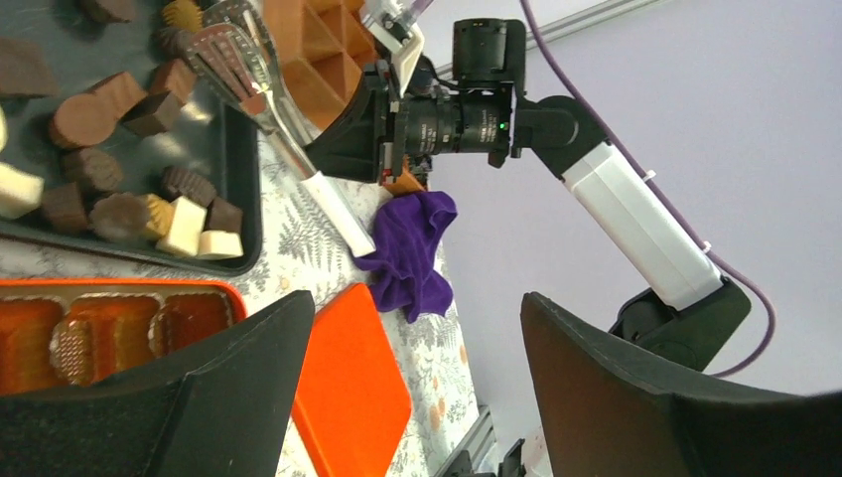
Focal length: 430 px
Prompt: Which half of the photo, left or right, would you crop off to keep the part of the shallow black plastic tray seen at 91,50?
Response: right

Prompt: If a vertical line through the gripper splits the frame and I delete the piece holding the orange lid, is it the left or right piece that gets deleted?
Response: left

